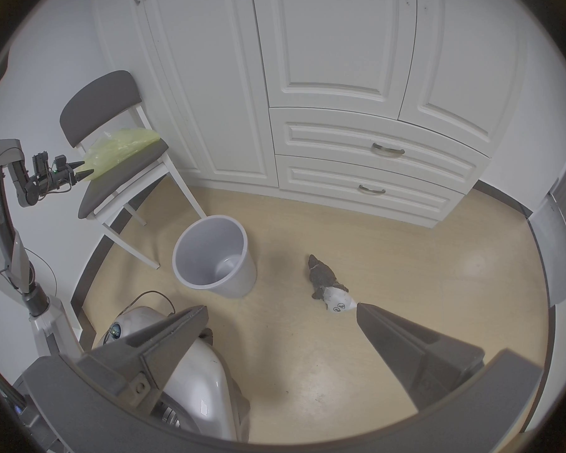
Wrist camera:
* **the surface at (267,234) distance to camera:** 0.713 m.
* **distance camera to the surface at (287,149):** 0.571 m.
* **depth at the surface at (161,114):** 0.532 m.
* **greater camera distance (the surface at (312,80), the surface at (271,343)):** The surface at (271,343).
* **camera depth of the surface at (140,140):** 0.384 m.
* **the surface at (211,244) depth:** 0.550 m.
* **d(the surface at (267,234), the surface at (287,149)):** 0.363 m.
